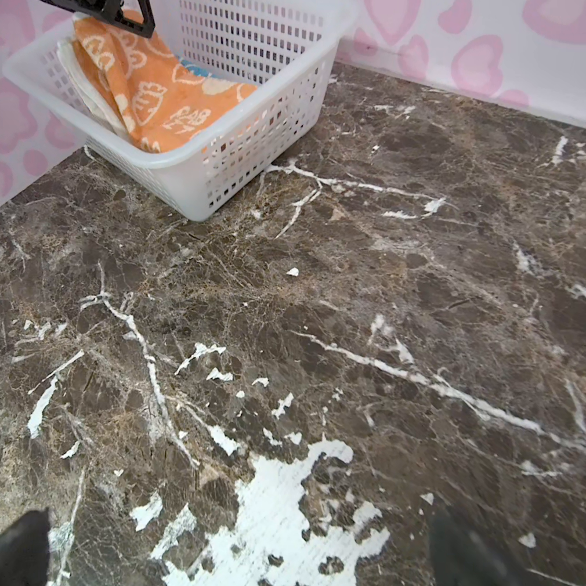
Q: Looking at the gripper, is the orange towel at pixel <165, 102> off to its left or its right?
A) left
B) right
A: A
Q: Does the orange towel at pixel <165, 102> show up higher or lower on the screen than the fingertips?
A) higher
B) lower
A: A
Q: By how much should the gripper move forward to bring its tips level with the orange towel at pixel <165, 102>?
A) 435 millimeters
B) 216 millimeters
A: A
